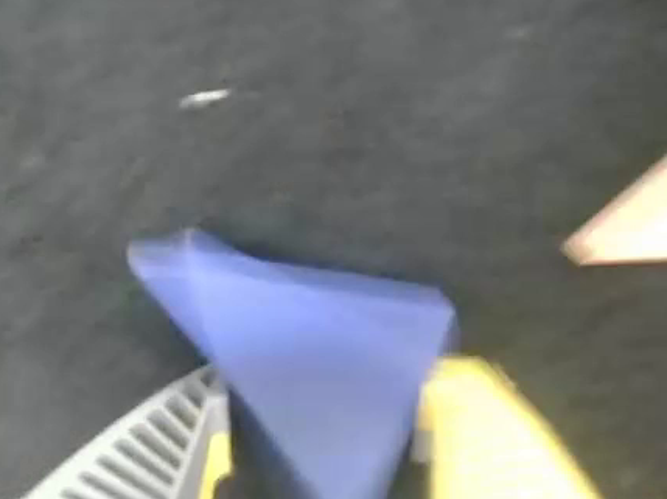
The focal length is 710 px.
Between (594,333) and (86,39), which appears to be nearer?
(86,39)

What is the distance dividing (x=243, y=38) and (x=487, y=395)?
6.1 cm

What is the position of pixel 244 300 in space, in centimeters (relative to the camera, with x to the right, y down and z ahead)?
(-1.3, 0.7, 10.0)

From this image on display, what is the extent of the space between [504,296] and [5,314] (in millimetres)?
72

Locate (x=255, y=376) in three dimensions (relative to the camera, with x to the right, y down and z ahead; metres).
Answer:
(-0.012, 0.019, 0.104)

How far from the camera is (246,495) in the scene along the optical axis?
116mm

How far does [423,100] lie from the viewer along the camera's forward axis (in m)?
0.091

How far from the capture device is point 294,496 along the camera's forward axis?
116 mm

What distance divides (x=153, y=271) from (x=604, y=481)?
8.0 cm

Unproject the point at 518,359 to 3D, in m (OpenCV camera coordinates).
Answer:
(0.027, 0.016, 0.108)

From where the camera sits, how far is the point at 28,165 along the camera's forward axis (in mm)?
91

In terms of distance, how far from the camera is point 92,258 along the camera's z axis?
0.318ft

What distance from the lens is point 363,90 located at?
9.0cm

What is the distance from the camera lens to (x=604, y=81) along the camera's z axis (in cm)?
9.2

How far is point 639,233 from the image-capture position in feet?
0.330

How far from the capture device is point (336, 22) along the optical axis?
86 millimetres

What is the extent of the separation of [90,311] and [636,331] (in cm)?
7.9

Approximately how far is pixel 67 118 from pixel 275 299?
0.121 feet
